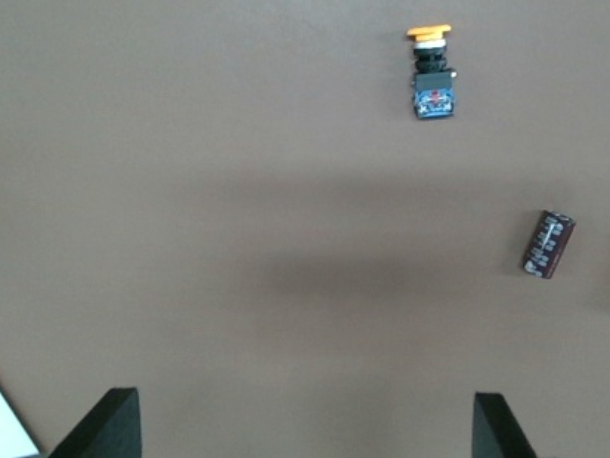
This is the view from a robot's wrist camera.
(1) How far does the surface at 361,200 lie from the point of view of this shot? Answer in inches.
Solution: 21.8 inches
(2) What is the depth value of the small dark cylinder near 550,245? Answer in inches.
Solution: 20.7 inches
(3) Under 13 inches from the camera, the surface at 67,414?
Solution: no
(4) distance camera the orange-capped button near 433,76
Answer in inches.
Solution: 19.3 inches
